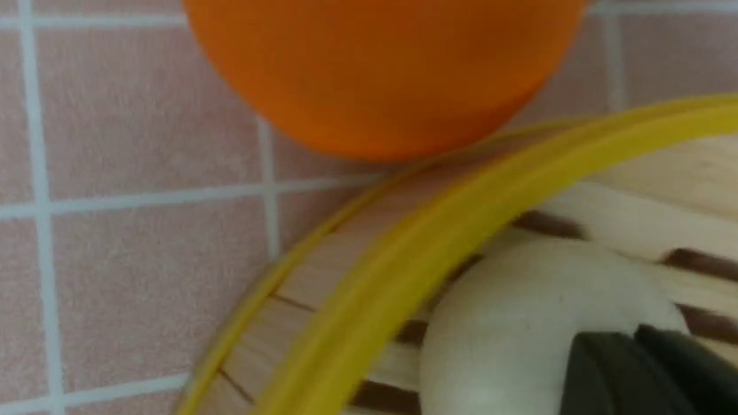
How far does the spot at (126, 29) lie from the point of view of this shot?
~179 millimetres
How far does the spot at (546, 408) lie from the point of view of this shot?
~125 millimetres
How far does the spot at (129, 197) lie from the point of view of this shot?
~176 millimetres
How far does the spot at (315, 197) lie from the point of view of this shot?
~190 millimetres
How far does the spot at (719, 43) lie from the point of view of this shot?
~252 millimetres
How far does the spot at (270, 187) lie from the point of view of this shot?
~186 millimetres
